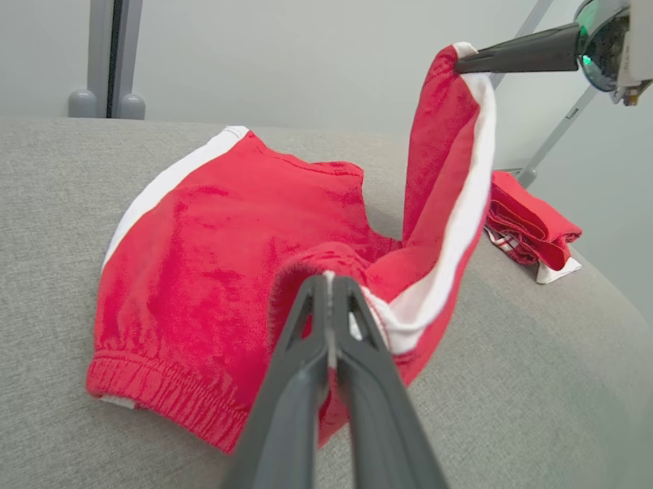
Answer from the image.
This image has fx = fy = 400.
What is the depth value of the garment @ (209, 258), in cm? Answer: 25.6cm
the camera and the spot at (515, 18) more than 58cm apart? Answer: yep
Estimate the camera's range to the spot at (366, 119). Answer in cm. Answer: 104.3cm
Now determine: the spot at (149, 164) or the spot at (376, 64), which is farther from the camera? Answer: the spot at (376, 64)
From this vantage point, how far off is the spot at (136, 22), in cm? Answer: 60.6cm
